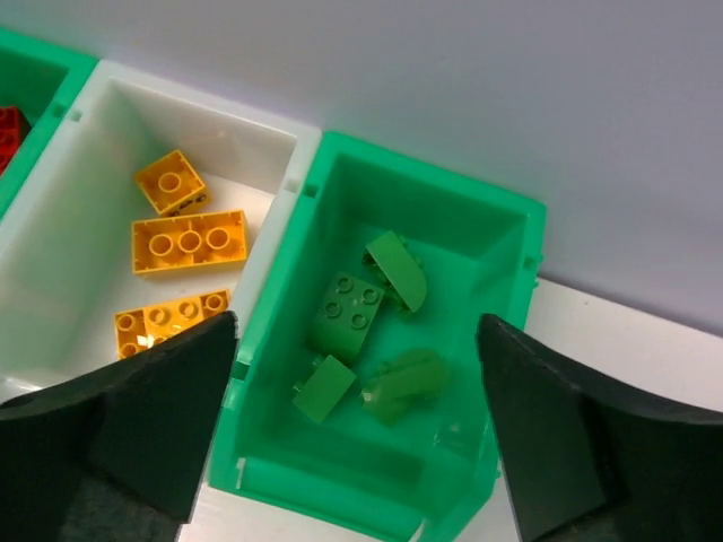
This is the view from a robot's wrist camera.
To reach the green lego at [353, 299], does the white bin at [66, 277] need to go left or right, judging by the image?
Right
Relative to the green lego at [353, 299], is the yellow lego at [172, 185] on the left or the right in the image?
Left
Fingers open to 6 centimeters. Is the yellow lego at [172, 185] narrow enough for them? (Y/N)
Y
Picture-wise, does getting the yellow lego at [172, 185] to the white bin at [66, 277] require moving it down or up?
Down
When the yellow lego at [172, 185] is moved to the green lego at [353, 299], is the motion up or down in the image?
Down
